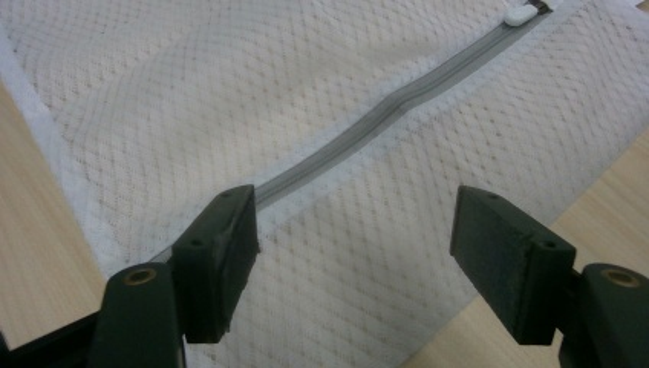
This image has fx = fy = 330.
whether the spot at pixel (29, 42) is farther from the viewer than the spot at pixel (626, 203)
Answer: Yes.
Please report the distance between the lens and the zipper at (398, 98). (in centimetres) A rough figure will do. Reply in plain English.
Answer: The camera is separated from the zipper at (398, 98) by 16 cm.
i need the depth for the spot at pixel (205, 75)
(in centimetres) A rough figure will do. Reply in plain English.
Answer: As far as I can tell, the spot at pixel (205, 75) is 17 cm from the camera.
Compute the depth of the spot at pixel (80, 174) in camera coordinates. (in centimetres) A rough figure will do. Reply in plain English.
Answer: The spot at pixel (80, 174) is at a depth of 15 cm.
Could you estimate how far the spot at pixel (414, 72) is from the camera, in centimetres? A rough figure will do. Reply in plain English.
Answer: The camera depth at the spot at pixel (414, 72) is 17 cm.
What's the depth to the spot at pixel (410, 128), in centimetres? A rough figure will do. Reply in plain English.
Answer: The spot at pixel (410, 128) has a depth from the camera of 16 cm.
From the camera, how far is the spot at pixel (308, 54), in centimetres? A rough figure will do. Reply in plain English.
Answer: The distance between the lens and the spot at pixel (308, 54) is 17 cm.
